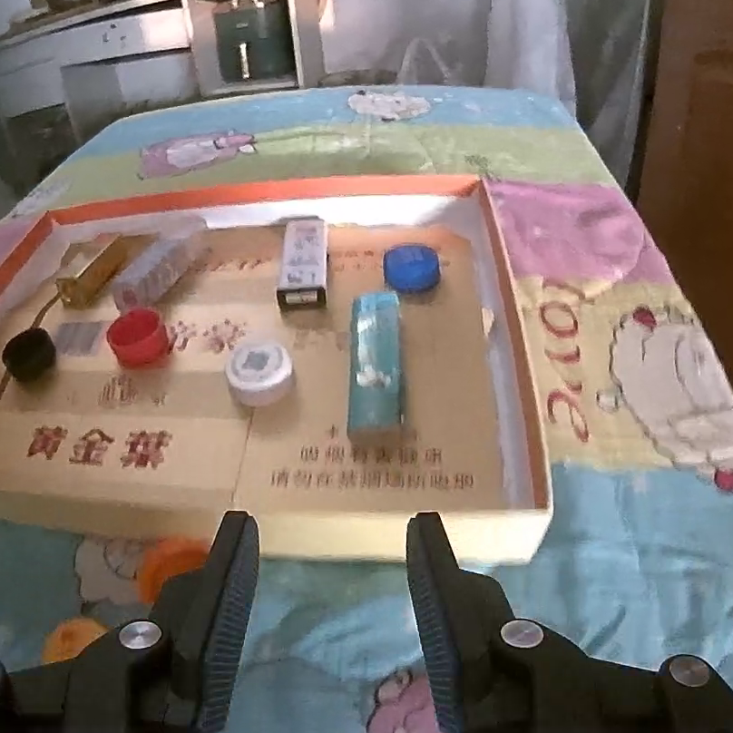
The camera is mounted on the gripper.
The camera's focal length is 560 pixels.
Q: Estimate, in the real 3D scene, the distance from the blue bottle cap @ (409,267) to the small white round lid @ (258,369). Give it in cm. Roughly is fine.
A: 10 cm
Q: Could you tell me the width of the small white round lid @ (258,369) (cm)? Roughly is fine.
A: 3 cm
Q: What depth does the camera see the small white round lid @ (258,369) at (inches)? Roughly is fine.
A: 9 in
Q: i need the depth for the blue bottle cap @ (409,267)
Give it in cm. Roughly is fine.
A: 28 cm
